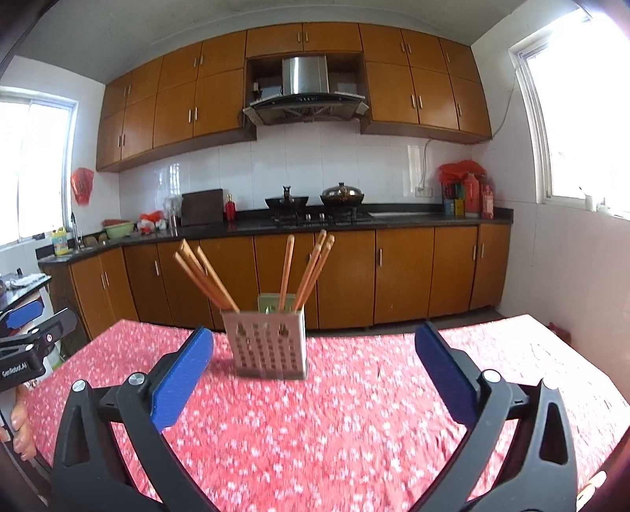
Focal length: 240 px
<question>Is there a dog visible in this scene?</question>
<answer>No, there is no dog visible in this scene.</answer>
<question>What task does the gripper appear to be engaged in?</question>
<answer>Handling sticks in a holder</answer>
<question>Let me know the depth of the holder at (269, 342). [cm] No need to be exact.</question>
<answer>38</answer>
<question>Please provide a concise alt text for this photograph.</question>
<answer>A two-fingered gripper faces a container of wooden sticks on a patterned cloth in a kitchen.</answer>
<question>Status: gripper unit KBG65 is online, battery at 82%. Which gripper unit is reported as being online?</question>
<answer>The gripper unit reported as online is KBG65.</answer>
